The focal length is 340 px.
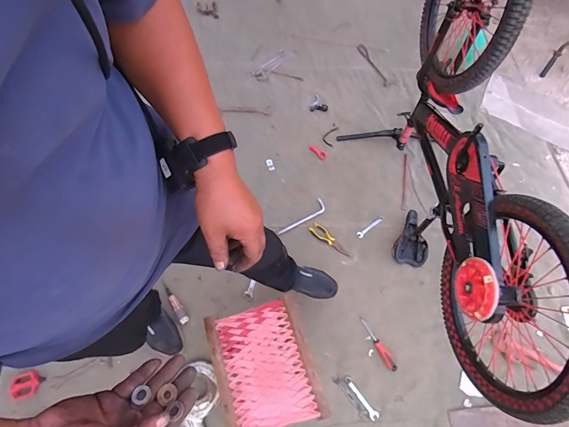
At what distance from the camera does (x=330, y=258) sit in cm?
131.2

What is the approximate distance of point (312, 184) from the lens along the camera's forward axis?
1.447m

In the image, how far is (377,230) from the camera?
1363 millimetres

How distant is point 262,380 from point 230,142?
696 mm

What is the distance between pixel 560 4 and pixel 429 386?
2051 mm

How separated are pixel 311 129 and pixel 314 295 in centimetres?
80.3

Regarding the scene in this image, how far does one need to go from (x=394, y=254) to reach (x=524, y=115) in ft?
3.259

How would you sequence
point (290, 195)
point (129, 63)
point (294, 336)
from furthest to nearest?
point (290, 195) → point (294, 336) → point (129, 63)

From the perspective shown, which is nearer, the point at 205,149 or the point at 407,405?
the point at 205,149

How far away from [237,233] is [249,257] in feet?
0.138

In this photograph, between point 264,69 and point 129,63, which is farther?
point 264,69

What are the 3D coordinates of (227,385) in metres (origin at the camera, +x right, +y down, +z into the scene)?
(-0.144, 0.433, 0.846)

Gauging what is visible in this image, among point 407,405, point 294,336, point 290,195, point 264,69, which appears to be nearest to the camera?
point 294,336

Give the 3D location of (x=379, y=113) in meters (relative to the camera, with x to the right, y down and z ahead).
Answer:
(0.456, -0.481, 1.621)

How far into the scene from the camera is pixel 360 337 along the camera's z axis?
1189 mm

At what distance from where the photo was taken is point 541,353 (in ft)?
3.835

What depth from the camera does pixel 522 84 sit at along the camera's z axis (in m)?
1.685

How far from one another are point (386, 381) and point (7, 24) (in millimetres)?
1270

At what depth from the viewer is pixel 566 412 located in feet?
1.986

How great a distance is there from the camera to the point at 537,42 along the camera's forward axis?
1.701m

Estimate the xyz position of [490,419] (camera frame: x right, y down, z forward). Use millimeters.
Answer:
(674, 674, 1099)

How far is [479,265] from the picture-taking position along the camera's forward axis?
59.1cm

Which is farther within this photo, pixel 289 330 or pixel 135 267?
pixel 289 330
